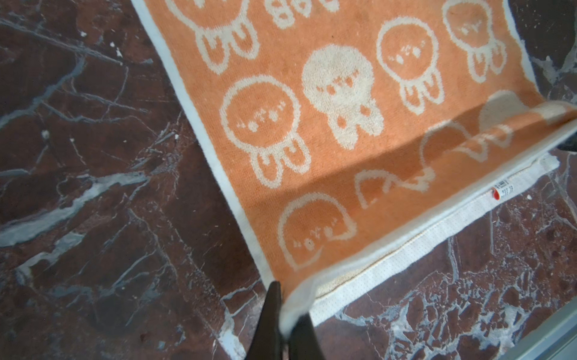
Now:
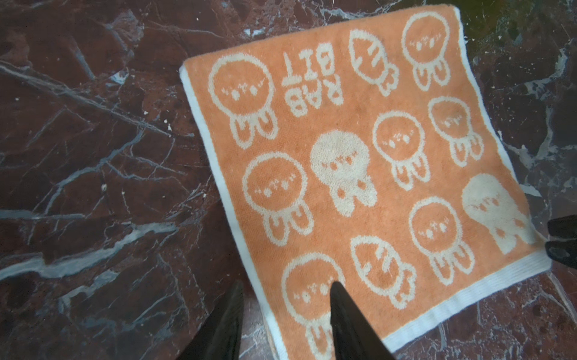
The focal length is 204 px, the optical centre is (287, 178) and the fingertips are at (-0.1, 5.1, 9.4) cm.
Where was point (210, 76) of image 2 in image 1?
out of view
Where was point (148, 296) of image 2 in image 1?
[124, 257]
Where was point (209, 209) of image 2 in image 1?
[184, 153]
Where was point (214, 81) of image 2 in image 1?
out of view
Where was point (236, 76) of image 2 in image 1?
out of view
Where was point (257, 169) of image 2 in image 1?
[238, 98]
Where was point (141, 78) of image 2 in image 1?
out of view
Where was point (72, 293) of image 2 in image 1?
[31, 262]
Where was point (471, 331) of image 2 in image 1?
[484, 261]
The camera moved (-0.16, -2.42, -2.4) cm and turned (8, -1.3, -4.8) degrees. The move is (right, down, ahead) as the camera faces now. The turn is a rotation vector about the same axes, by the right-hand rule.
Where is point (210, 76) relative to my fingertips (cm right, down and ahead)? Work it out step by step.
Match in image 1: out of view, so can't triangulate
Depth by eye ~ 15.4 cm
Right of the camera ~ -5.9 cm
Down from the camera ~ -7.3 cm
Offset = (right, down, depth) - fingertips = (-5.9, -7.3, 15.4) - (-0.1, 5.1, 9.4) = (-5.8, -12.4, 6.0) cm
Would closing now pinch that exact spot? no
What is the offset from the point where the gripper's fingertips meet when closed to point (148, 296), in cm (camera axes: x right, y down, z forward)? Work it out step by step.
Match in image 1: (124, 257)
Lens distortion: small
Corrected for the turn = (124, 257) rotated by (-8, 1.3, 4.8) degrees = (114, 275)
Disparity in x = 114 - 148 = -34 px
Pixels from centre = 114 - 287 = -173 px
Depth = (focal length * move right - pixels from centre * move ahead) / disparity = (204 * (-0.16) - (-173) * (-2.4)) / (-34) = (-32.64 - 415.2) / (-34) = -447.84 / (-34) = 13.2 cm
Right of the camera ~ -9.1 cm
Down from the camera ~ 7.2 cm
Offset = (right, down, depth) - fingertips = (-9.1, 7.2, 13.2) - (-0.1, 5.1, 9.4) = (-9.0, 2.1, 3.8) cm
Would closing now pinch that exact spot? no
